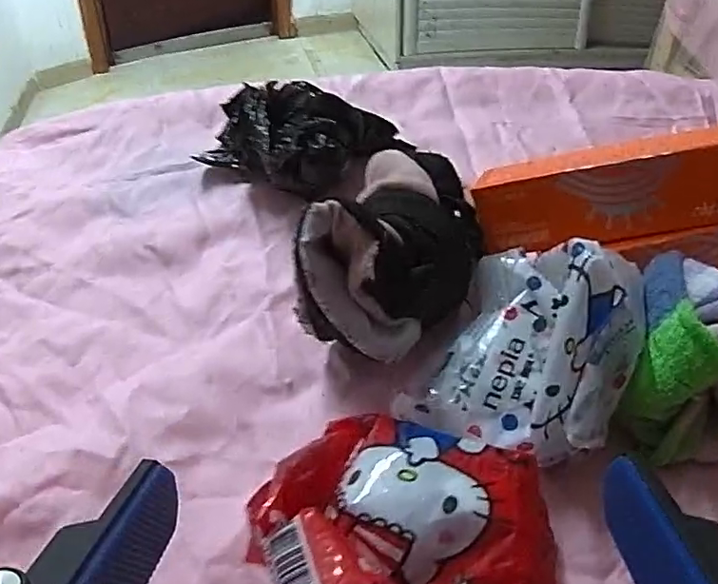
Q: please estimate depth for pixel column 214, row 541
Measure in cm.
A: 13.0
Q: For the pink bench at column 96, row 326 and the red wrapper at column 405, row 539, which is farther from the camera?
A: pink bench
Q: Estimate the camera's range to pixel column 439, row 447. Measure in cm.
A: 12.1
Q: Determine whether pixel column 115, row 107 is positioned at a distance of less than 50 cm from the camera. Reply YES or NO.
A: YES
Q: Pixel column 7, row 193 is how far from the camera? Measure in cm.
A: 24.2
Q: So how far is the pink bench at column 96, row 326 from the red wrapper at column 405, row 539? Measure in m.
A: 0.131
